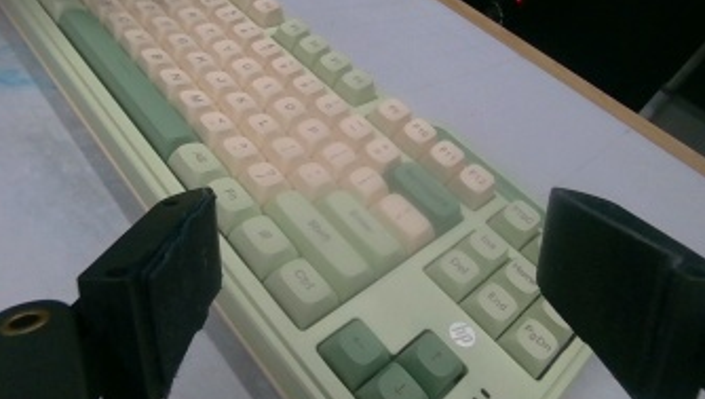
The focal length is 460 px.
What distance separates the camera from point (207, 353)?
0.162 m

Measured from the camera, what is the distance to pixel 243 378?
0.524 feet

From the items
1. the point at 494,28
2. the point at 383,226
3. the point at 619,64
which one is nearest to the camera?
the point at 383,226

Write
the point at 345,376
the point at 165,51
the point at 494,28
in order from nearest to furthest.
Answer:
the point at 345,376 → the point at 165,51 → the point at 494,28

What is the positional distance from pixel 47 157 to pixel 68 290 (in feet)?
0.240

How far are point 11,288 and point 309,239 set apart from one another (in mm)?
106

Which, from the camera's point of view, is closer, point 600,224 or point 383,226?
point 600,224

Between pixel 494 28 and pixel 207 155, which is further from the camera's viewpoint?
pixel 494 28

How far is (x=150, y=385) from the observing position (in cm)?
6.6

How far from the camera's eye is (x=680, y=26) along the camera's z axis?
1388mm

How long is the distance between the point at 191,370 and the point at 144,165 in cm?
8.6

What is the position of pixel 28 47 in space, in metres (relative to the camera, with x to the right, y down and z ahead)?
(-0.181, -0.085, 0.251)

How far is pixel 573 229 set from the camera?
0.089m

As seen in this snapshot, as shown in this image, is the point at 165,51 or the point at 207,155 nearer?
the point at 207,155

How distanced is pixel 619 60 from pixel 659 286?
5.842ft

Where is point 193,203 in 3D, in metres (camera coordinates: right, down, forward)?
(-0.031, 0.001, 0.088)

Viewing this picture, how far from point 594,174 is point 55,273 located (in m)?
0.331

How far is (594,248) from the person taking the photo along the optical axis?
3.29 inches

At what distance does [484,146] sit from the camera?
1.030ft

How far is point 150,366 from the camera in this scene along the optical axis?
0.217 ft

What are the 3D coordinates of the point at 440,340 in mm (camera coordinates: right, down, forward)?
(31, 50, 161)

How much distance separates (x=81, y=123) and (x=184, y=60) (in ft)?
0.195

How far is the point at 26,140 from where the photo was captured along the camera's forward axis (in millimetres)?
205
